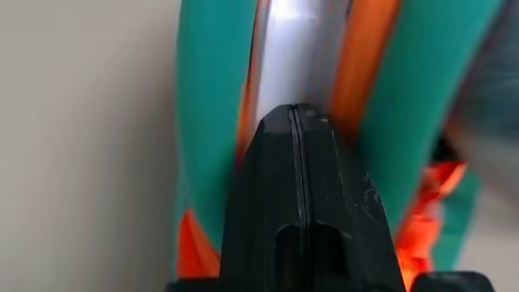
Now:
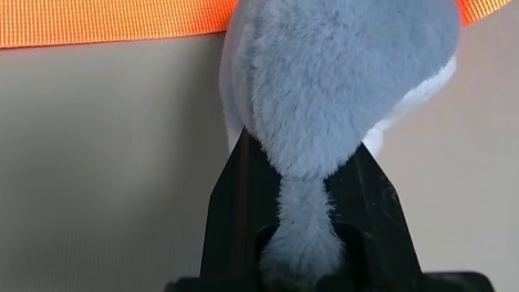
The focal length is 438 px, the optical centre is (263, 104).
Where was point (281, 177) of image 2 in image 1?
moved
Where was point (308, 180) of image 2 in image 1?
moved
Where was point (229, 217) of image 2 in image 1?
on the gripper
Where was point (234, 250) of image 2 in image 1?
on the gripper
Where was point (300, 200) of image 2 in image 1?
moved
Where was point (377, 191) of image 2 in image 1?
on the gripper
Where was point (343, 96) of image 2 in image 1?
out of view
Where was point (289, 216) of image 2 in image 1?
moved
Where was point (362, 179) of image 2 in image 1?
on the gripper
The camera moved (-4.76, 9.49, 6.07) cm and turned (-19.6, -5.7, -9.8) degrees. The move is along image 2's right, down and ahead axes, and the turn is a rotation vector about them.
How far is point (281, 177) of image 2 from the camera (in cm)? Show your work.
In image 1: it moved, so can't triangulate
Estimated depth ≈ 8.3 cm
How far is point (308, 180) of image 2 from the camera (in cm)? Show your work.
In image 1: it moved, so can't triangulate
Estimated depth ≈ 8.2 cm
